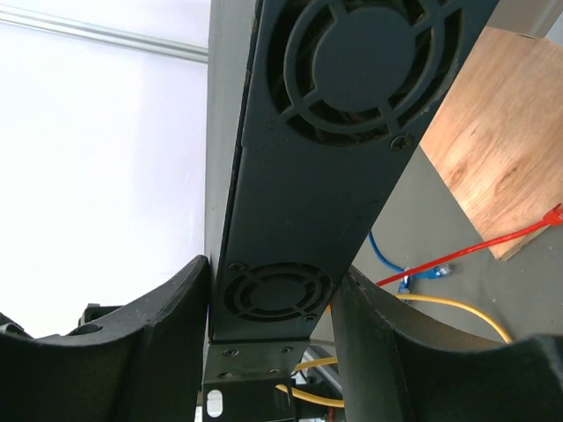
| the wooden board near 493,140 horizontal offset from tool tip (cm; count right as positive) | 22.8 |
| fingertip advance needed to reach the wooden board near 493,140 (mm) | 209 |
